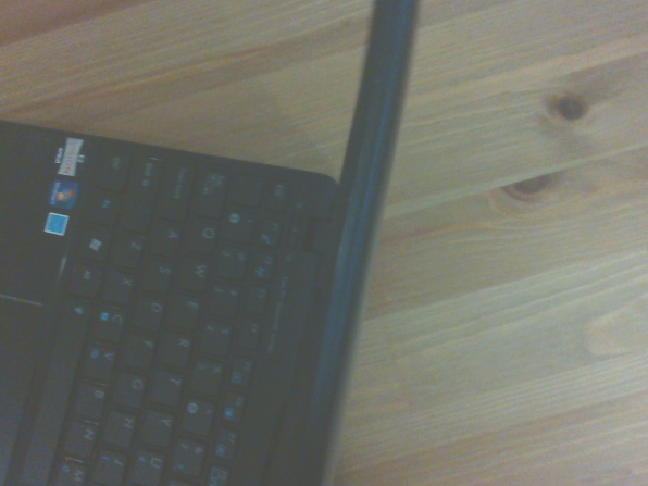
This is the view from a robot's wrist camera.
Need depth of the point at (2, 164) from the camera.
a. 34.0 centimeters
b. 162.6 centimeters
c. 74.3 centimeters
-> a
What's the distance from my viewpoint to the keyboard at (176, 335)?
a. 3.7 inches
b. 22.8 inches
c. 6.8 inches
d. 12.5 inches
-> d
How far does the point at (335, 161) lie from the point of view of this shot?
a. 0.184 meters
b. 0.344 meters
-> b
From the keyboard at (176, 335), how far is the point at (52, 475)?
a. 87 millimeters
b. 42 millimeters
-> a
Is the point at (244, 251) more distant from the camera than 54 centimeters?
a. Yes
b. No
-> b
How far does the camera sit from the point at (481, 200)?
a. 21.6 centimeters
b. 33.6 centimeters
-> b
